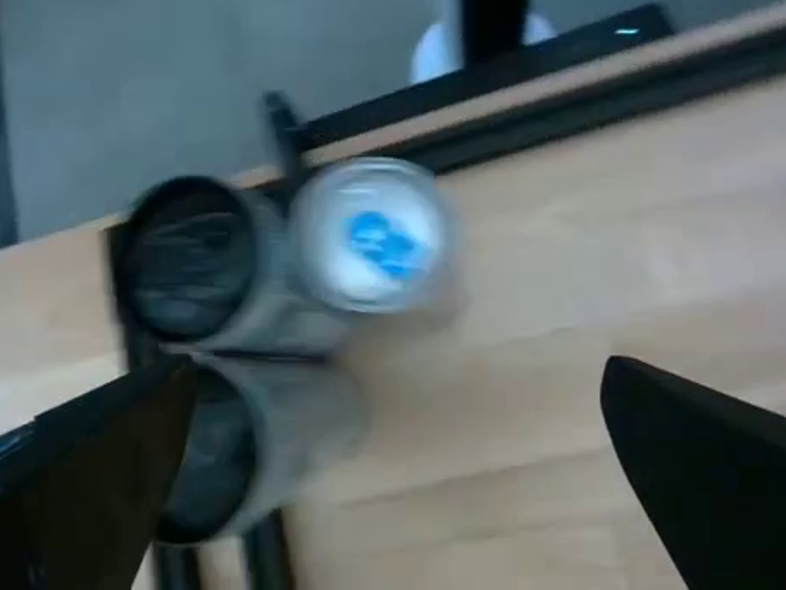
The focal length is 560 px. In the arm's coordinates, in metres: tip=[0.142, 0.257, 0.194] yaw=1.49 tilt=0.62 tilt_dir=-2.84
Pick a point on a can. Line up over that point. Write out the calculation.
Can: at (211, 294)
Going straight down, the gripper lands at: (443, 400)
Gap right in the image ≈ -0.061 m
Gap up in the image ≈ 0.030 m
Image right, in the arm's axes = (cos(yaw), sin(yaw)) = (cos(1.49), sin(1.49)) = (0.081, 0.997)
Image up, in the arm's axes = (-sin(yaw), cos(yaw)) = (-0.997, 0.081)
Move = gap right × image right + gap up × image up = -0.061 × (0.081, 0.997) + 0.030 × (-0.997, 0.081) = (-0.035, -0.058) m
New position = tip + move = (0.142, 0.257) + (-0.035, -0.058) = (0.107, 0.199) m
Distance to move = √((-0.035)² + (-0.058)²) = 0.068 m
Lined up to begin with (within 0.02 m)? 0.068 ≥ 0.02, so no
